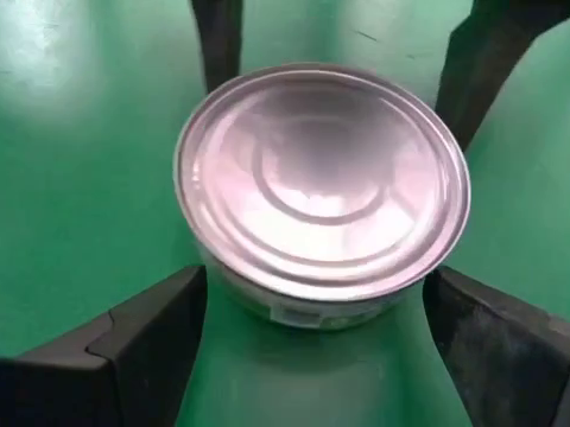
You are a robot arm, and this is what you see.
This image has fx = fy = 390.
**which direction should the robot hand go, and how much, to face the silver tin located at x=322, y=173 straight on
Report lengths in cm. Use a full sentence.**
Move 0.0 cm to the right and 3.0 cm up to align with the silver tin located at x=322, y=173.

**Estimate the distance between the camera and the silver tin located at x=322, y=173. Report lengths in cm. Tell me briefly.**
About 10.8 cm from the camera.

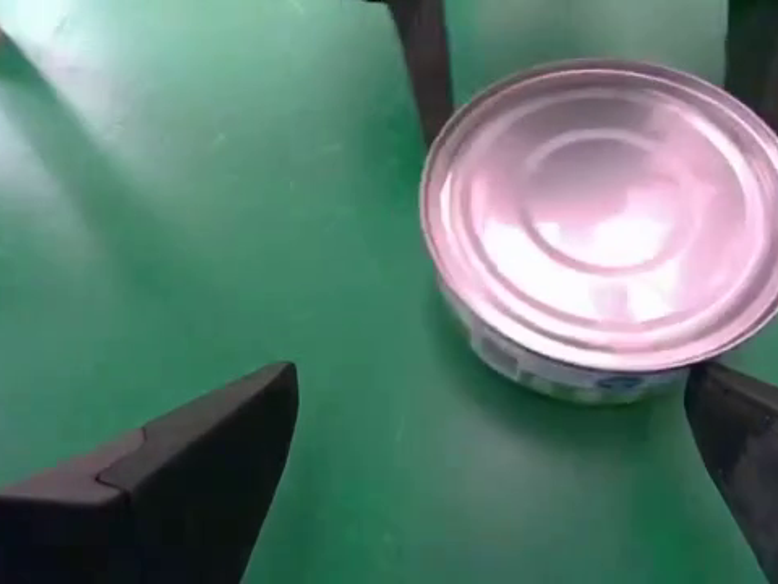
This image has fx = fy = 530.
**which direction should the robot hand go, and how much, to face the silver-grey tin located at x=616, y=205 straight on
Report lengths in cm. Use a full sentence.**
Move 2.7 cm to the right and 3.5 cm up to align with the silver-grey tin located at x=616, y=205.

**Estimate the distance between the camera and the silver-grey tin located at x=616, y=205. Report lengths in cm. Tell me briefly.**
About 11.6 cm from the camera.

